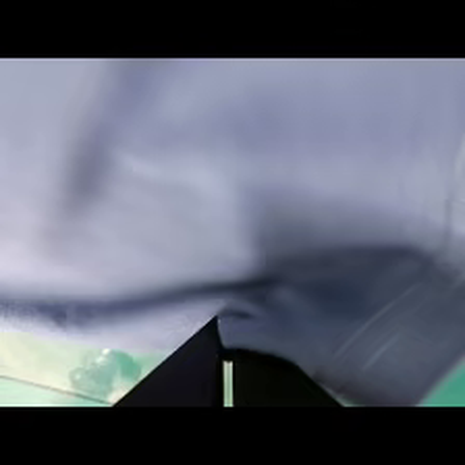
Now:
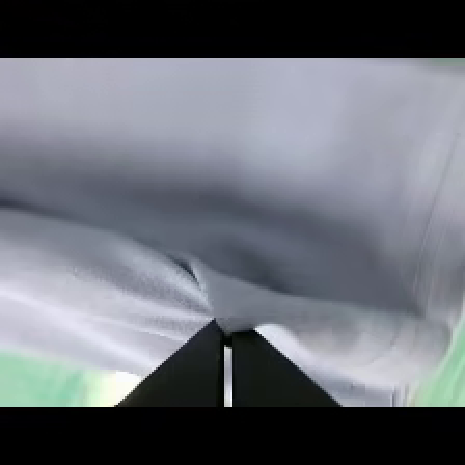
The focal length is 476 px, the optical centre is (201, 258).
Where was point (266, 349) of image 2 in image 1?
on the gripper
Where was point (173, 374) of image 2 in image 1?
on the gripper
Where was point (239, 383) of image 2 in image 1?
on the gripper
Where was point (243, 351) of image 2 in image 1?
on the gripper
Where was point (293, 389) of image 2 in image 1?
on the gripper
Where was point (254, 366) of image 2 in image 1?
on the gripper
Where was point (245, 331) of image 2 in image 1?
on the gripper
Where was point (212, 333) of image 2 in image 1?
on the gripper
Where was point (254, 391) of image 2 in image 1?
on the gripper
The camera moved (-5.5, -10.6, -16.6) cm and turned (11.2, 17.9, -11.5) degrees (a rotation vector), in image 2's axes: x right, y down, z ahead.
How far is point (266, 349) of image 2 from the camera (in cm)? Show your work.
Match in image 1: it moves with the camera, so can't triangulate
Depth by eye: about 13.8 cm
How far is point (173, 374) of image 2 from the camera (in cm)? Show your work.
Match in image 1: it moves with the camera, so can't triangulate
Depth by eye: about 11.9 cm
